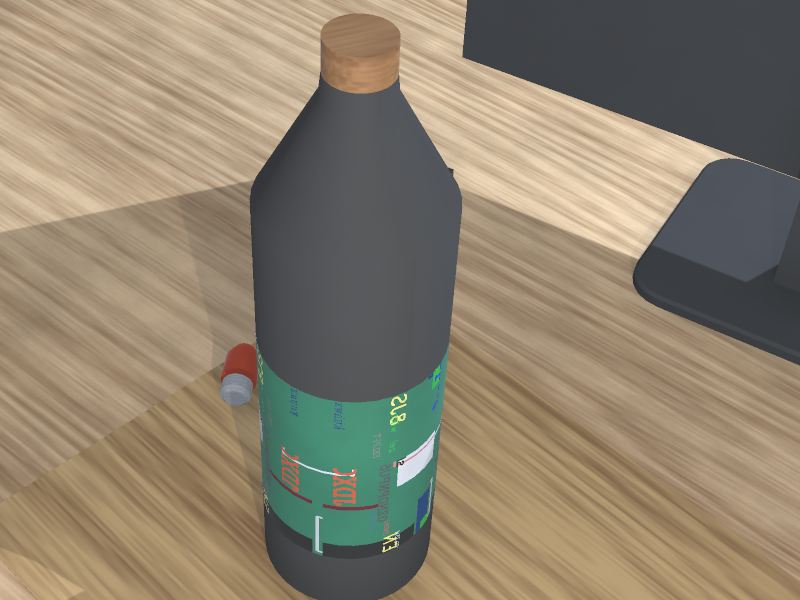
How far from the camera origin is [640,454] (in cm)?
75.8

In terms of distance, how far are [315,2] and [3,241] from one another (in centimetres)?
36.2

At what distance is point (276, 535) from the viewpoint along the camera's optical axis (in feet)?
2.186

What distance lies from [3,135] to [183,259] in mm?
191

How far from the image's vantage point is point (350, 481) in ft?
1.992

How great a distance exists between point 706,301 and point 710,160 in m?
0.163

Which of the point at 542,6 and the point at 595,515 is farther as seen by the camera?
the point at 542,6

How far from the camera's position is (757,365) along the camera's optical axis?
32.01 inches

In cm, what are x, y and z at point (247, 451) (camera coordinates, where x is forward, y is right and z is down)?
(74.7, -8.6, 8.6)

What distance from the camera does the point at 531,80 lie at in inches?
35.16

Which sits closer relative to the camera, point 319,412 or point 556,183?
point 319,412

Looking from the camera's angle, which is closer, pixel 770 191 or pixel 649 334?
pixel 649 334

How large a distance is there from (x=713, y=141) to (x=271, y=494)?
384mm

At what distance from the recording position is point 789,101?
80.1 centimetres

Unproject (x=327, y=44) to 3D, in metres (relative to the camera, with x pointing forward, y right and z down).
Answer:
(0.488, -0.027, -0.094)

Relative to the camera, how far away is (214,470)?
73.6cm

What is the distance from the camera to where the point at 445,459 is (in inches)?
29.47
